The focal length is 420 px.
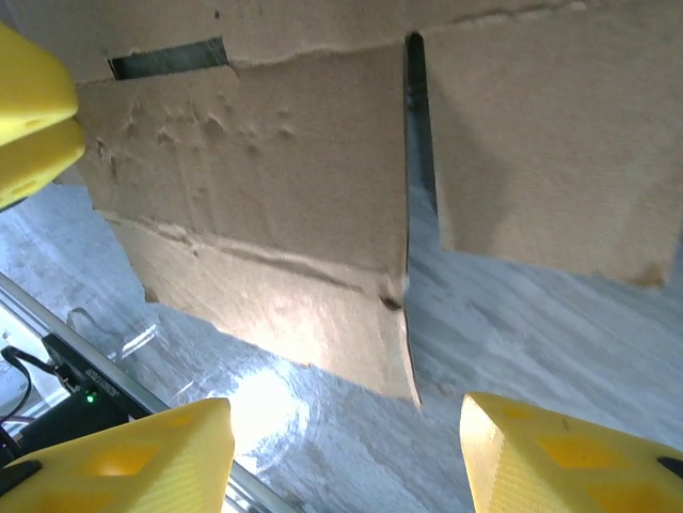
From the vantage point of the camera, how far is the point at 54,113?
0.376 feet

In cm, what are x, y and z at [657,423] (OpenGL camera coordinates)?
(7.0, -3.7, -9.2)

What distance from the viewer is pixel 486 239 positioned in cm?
9.5

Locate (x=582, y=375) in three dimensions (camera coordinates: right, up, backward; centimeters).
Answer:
(5.6, -2.8, -9.7)

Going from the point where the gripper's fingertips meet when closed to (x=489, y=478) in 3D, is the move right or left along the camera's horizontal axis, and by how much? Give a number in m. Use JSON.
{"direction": "right", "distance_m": 0.026}

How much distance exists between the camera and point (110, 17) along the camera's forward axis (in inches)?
5.18

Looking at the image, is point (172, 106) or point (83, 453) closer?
point (83, 453)

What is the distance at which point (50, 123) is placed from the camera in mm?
117

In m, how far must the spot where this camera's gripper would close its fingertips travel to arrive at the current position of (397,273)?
0.037

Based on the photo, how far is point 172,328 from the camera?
226mm

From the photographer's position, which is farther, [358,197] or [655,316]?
[358,197]

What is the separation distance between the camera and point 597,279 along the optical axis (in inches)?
3.34

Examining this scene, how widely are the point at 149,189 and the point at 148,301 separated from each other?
0.076 m

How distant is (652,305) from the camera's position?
8.1cm

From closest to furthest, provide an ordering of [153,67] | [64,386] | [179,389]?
1. [153,67]
2. [179,389]
3. [64,386]

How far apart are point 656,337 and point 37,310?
0.471 meters

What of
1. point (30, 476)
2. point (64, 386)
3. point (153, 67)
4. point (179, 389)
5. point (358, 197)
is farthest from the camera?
point (64, 386)

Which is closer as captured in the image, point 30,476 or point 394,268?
point 30,476

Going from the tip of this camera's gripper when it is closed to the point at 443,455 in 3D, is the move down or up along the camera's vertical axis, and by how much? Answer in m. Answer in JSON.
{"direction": "down", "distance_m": 0.033}

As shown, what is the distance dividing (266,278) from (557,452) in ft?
0.337

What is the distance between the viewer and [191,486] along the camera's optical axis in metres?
0.071

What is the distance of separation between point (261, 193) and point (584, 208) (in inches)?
3.47

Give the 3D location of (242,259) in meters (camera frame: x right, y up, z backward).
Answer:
(-0.036, -0.001, -0.151)

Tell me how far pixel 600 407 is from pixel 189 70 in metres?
0.143

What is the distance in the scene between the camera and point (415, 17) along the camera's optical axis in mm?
80

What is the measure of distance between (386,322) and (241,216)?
60 mm

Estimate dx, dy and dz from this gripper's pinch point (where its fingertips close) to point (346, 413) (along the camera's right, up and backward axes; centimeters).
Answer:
(0.0, -2.7, -7.2)
